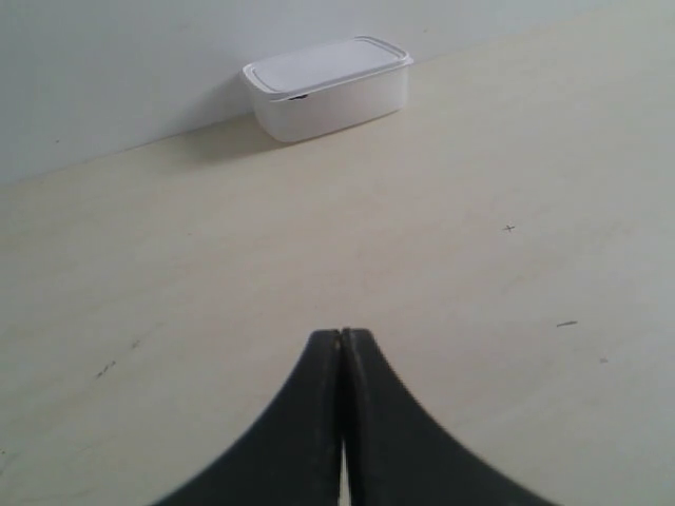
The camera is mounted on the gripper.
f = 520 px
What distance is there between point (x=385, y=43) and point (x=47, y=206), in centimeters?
42.8 cm
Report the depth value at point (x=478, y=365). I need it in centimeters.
31.9 cm
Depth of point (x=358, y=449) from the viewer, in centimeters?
8.0 cm
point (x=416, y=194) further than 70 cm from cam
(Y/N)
N
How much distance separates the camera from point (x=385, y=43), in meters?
0.645 m
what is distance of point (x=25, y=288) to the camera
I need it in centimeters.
43.9 cm
